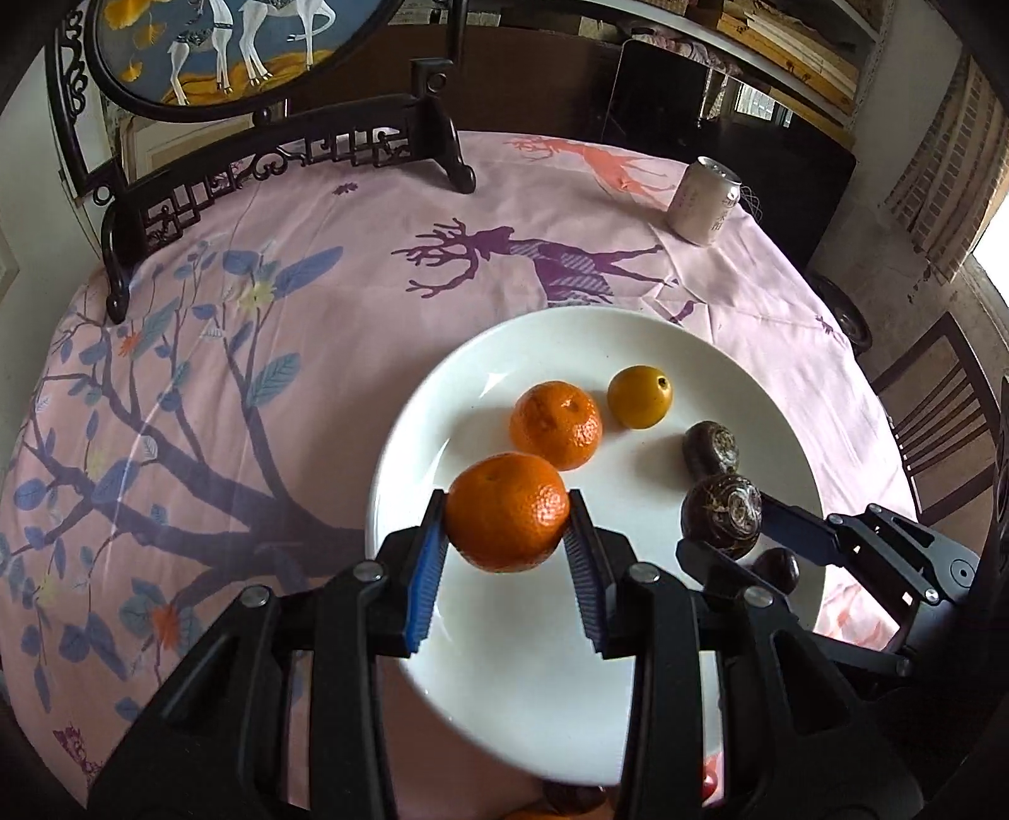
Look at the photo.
Input: Find the true width of the smooth orange fruit near (506, 508).
(a) 3.5 cm
(b) 5.7 cm
(c) 1.3 cm
(d) 2.2 cm
Output: a
Input: Estimate depth: the drink can.
(a) 30.8 cm
(b) 56.4 cm
Output: a
Input: The white plate or the smooth orange fruit near (506, 508), farther from camera?
(a) the white plate
(b) the smooth orange fruit
Output: a
